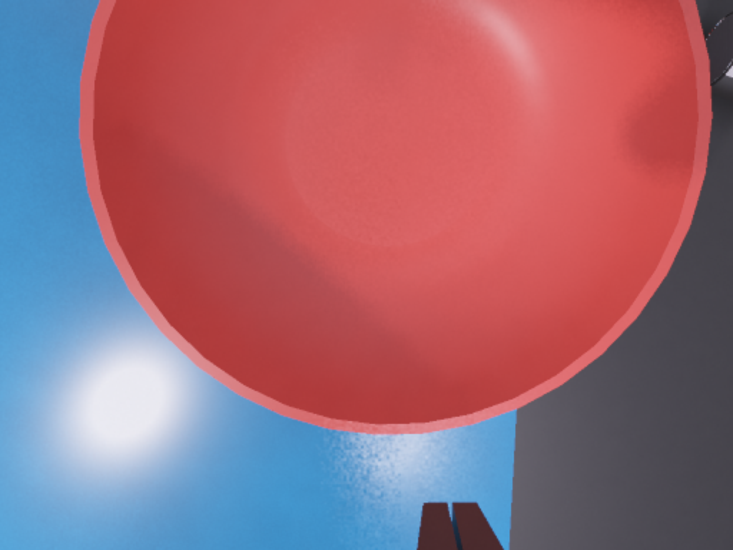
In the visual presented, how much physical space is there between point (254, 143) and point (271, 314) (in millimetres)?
48

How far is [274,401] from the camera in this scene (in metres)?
0.15

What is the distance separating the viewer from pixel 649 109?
14.8cm

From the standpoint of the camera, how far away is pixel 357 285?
181 mm

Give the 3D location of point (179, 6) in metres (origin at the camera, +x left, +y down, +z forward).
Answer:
(0.044, -0.063, 0.144)

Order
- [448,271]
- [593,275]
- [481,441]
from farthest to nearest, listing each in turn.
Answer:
[481,441] > [448,271] > [593,275]

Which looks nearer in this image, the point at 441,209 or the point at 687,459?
the point at 441,209

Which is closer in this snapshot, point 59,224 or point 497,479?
point 59,224

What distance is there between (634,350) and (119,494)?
0.581 ft

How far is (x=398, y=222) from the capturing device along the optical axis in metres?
0.18

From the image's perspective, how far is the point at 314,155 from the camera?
6.85 inches

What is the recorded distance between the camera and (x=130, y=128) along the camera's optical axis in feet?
0.48

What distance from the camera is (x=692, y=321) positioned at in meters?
0.19

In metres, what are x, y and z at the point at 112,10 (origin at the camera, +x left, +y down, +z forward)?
(0.054, -0.056, 0.130)

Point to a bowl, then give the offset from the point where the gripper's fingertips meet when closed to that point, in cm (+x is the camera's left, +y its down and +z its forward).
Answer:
[394, 191], offset (0.5, -6.2, 8.1)

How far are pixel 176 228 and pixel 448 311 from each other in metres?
0.08

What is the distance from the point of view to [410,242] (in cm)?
18.1

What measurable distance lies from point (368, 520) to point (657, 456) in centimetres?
10.0
